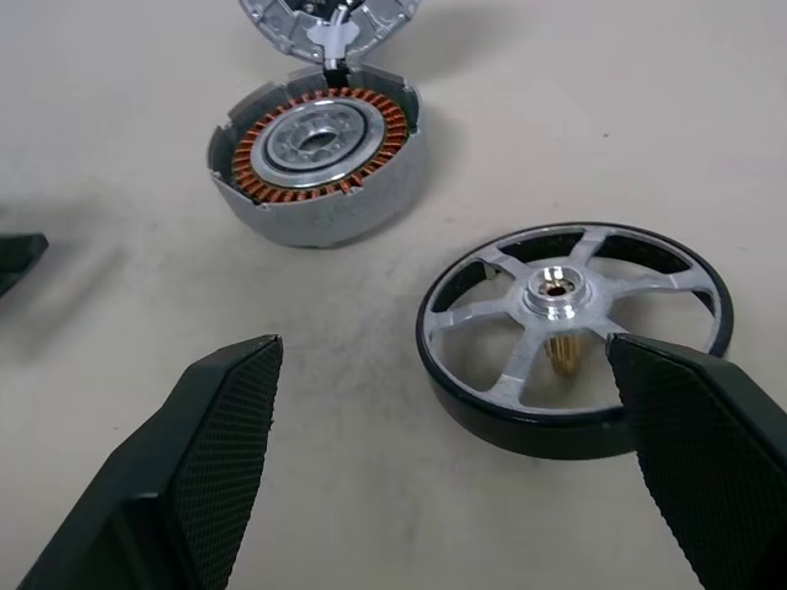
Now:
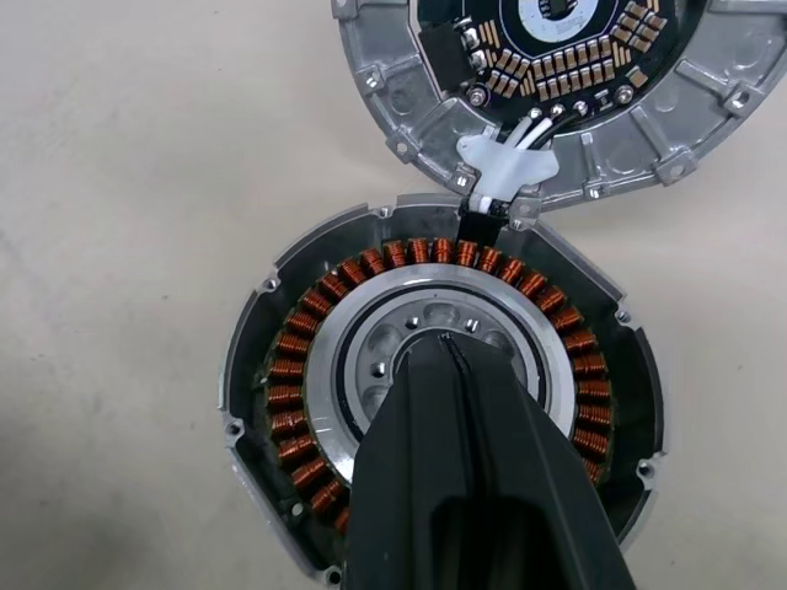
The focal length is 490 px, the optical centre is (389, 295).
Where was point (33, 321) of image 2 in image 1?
[118, 201]
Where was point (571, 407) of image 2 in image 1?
[382, 131]
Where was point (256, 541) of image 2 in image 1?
[244, 250]
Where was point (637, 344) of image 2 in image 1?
[413, 95]
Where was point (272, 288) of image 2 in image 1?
[228, 127]
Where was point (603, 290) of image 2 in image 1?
[398, 82]
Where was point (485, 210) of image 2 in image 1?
[334, 67]
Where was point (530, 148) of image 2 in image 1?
[342, 23]
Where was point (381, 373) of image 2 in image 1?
[287, 146]
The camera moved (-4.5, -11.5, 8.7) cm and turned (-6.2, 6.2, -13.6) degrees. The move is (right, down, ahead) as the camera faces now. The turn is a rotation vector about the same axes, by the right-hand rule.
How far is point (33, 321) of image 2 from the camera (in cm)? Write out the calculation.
Same point in image 1: (118, 201)
Lens distortion: small
Corrected for the turn = (118, 201) rotated by (6.2, -6.2, 13.6) degrees = (73, 61)
Disparity in y = 61 - 321 = -260 px
Pixels from centre = 61 - 295 = -234 px
Depth = (focal length * move down - pixels from centre * move ahead) / disparity = (490 * (-11.5) - (-234) * 8.7) / (-260) = (-5635 - (-2035.8)) / (-260) = -3599.2 / (-260) = 13.8 cm
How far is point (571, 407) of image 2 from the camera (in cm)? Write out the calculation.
Same point in image 1: (382, 131)
Lens distortion: small
Corrected for the turn = (382, 131) rotated by (6.2, -6.2, 13.6) degrees = (375, 66)
Disparity in y = 66 - 407 = -341 px
Pixels from centre = 66 - 295 = -229 px
Depth = (focal length * move down - pixels from centre * move ahead) / disparity = (490 * (-11.5) - (-229) * 8.7) / (-341) = (-5635 - (-1992.3)) / (-341) = -3642.7 / (-341) = 10.7 cm
